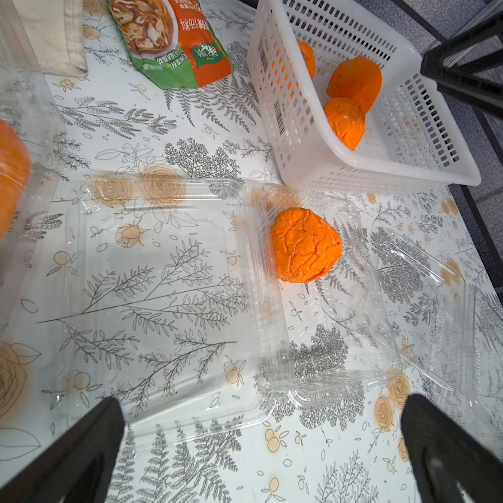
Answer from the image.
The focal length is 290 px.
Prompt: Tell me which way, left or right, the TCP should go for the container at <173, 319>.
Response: left

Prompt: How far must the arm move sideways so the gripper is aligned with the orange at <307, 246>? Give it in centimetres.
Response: right by 4.2

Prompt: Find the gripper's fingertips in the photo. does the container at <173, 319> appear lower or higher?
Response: higher

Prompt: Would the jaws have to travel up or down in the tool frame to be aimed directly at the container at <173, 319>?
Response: down

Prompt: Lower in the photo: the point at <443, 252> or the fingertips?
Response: the fingertips

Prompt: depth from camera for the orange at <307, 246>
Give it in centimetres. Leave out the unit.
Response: 25.2

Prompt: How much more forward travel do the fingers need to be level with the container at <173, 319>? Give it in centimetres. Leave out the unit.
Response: 11.2

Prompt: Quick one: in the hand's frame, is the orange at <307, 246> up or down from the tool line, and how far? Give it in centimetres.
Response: down by 2.8

